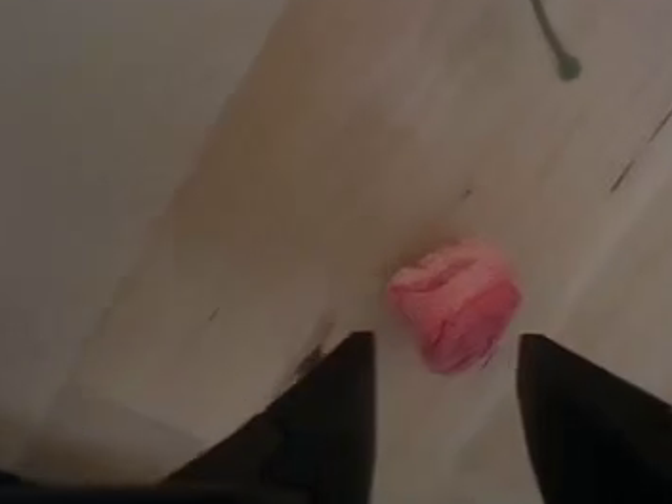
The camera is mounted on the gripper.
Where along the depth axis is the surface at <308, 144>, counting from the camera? Roughly 12.6 cm from the viewpoint.
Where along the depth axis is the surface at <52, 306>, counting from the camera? Roughly 13.0 cm from the viewpoint.
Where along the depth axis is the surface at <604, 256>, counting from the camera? Roughly 14.4 cm from the viewpoint.
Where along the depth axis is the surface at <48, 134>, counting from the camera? Roughly 12.0 cm from the viewpoint.
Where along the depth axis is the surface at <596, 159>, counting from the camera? Roughly 13.6 cm from the viewpoint.
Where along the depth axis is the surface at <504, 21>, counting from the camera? Roughly 12.3 cm from the viewpoint.
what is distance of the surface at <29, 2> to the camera Its depth is about 11.2 cm.
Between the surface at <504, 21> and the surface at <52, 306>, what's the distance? It comes to 10.8 cm.
